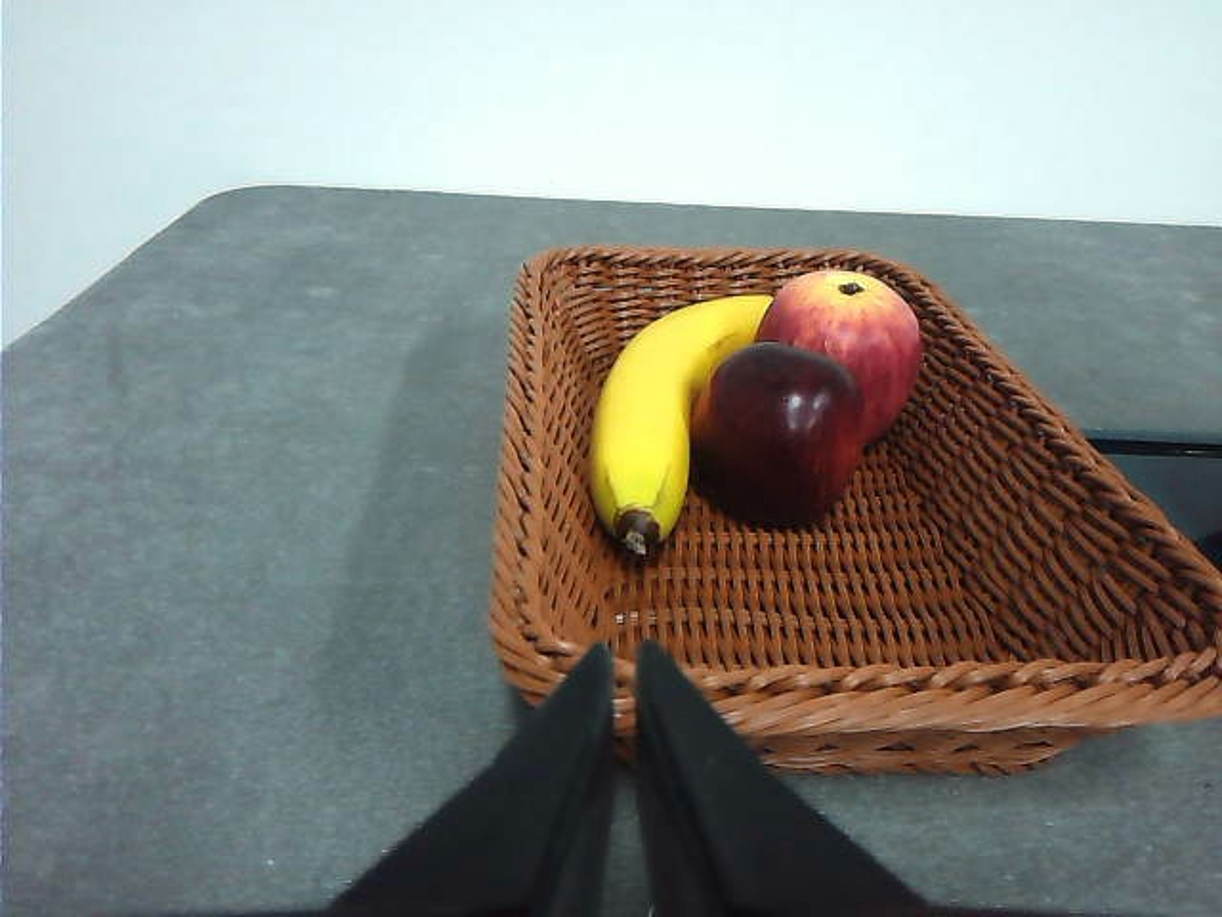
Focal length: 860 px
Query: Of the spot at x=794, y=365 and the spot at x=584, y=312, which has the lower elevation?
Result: The spot at x=584, y=312
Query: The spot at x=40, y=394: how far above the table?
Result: 0.0 centimeters
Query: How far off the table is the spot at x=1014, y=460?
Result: 4.8 centimeters
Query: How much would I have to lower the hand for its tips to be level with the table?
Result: 11.5 centimeters
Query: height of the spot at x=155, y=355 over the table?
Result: 0.0 centimeters
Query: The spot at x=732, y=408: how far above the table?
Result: 5.7 centimeters
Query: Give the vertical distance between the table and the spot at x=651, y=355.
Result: 5.0 centimeters
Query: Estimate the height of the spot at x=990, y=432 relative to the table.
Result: 4.8 centimeters
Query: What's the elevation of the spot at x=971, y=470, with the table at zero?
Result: 3.5 centimeters
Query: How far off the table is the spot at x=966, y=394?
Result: 5.0 centimeters
